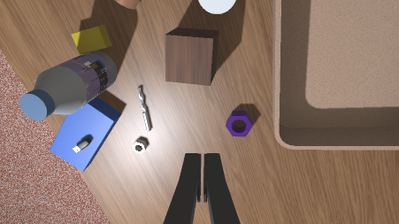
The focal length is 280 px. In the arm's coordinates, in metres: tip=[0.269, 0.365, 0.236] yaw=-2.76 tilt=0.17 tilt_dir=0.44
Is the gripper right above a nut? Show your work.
Nut: at (237, 129)
Spot straight below the gripper: (229, 69)
Offset right in the image ≈ 0.016 m
Offset up in the image ≈ -0.084 m
Image right, in the arm's axes = (cos(yaw), sin(yaw)) = (cos(-2.76), sin(-2.76)) = (-0.928, -0.372)
Image up, in the arm's axes = (-sin(yaw), cos(yaw)) = (0.372, -0.928)
Move = offset right * image right + offset up * image up = 0.016 * (-0.928, -0.372) + (-0.084) * (0.372, -0.928) = (-0.046, 0.072) m
New position = tip + move = (0.269, 0.365) + (-0.046, 0.072) = (0.223, 0.437) m
Length of the move = sqrt((-0.046)^2 + 0.072^2) = 0.085 m
Lined up (within 0.02 m)? 0.085 >= 0.02, so no
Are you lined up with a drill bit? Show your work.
Drill bit: at (145, 111)
Spot straight below the gripper: (229, 69)
Offset right in the image ≈ -0.121 m
Offset up in the image ≈ -0.069 m
Image right, in the arm's axes = (cos(yaw), sin(yaw)) = (cos(-2.76), sin(-2.76)) = (-0.928, -0.372)
Image up, in the arm's axes = (-sin(yaw), cos(yaw)) = (0.372, -0.928)
Move = offset right * image right + offset up * image up = -0.121 * (-0.928, -0.372) + (-0.069) * (0.372, -0.928) = (0.087, 0.109) m
New position = tip + move = (0.269, 0.365) + (0.087, 0.109) = (0.356, 0.474) m
Length of the move = sqrt(0.087^2 + 0.109^2) = 0.139 m
Lined up (within 0.02 m)? 0.139 >= 0.02, so no
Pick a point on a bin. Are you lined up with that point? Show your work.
Bin: at (368, 25)
Spot straight below the gripper: (229, 69)
Offset right in the image ≈ 0.152 m
Offset up in the image ≈ 0.060 m
Image right, in the arm's axes = (cos(yaw), sin(yaw)) = (cos(-2.76), sin(-2.76)) = (-0.928, -0.372)
Image up, in the arm's axes = (-sin(yaw), cos(yaw)) = (0.372, -0.928)
Move = offset right * image right + offset up * image up = 0.152 * (-0.928, -0.372) + 0.060 * (0.372, -0.928) = (-0.119, -0.112) m
New position = tip + move = (0.269, 0.365) + (-0.119, -0.112) = (0.150, 0.253) m
Length of the move = sqrt((-0.119)^2 + (-0.112)^2) = 0.163 m
Lined up (within 0.02 m)? 0.163 >= 0.02, so no
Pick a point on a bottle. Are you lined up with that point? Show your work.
Bottle: at (69, 86)
Spot straight below the gripper: (229, 69)
Offset right in the image ≈ -0.166 m
Offset up in the image ≈ 0.001 m
Image right, in the arm's axes = (cos(yaw), sin(yaw)) = (cos(-2.76), sin(-2.76)) = (-0.928, -0.372)
Image up, in the arm's axes = (-sin(yaw), cos(yaw)) = (0.372, -0.928)
Move = offset right * image right + offset up * image up = -0.166 * (-0.928, -0.372) + 0.001 * (0.372, -0.928) = (0.154, 0.061) m
New position = tip + move = (0.269, 0.365) + (0.154, 0.061) = (0.423, 0.426) m
Length of the move = sqrt(0.154^2 + 0.061^2) = 0.166 m
Lined up (within 0.02 m)? 0.166 >= 0.02, so no
